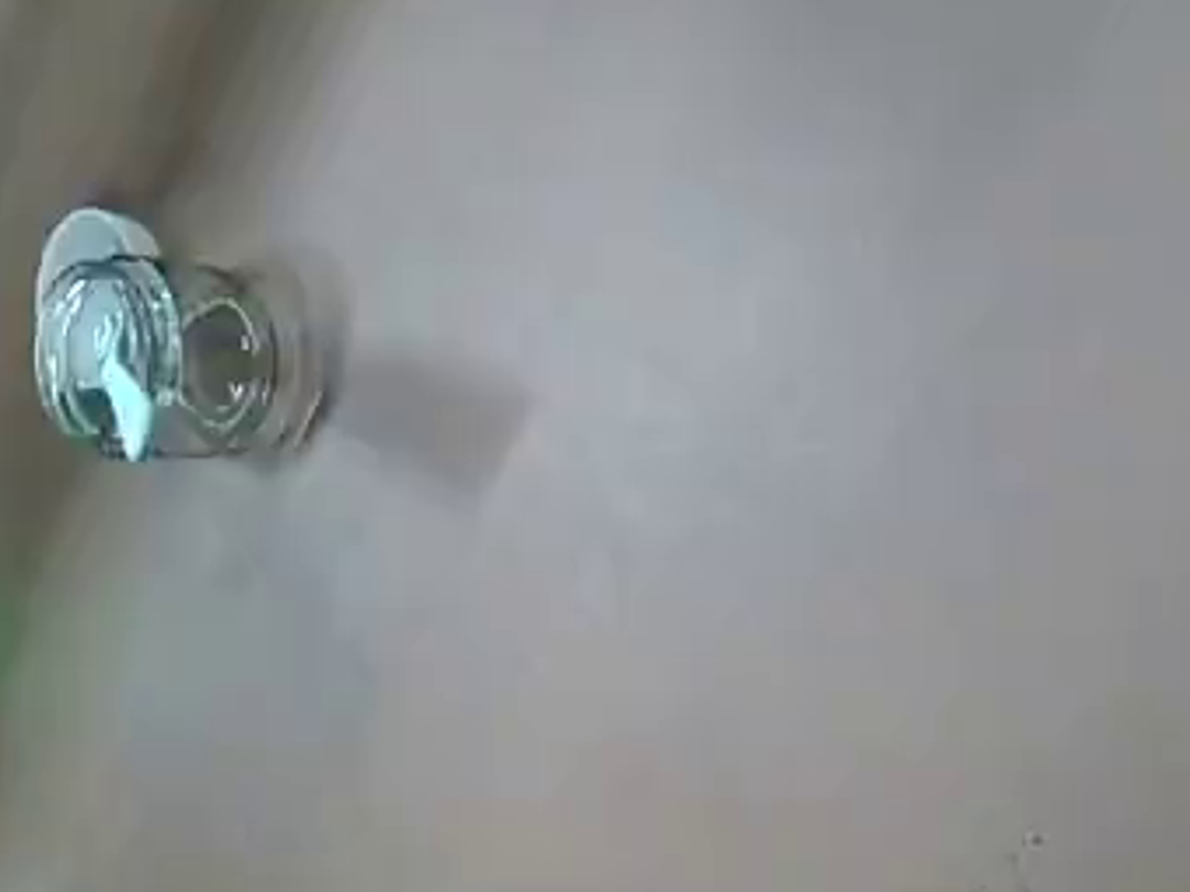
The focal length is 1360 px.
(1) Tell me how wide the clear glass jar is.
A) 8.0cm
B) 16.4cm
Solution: A
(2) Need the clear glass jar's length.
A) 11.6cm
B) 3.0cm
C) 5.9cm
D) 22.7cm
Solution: A
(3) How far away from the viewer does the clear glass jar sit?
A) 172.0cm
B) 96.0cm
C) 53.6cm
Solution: C
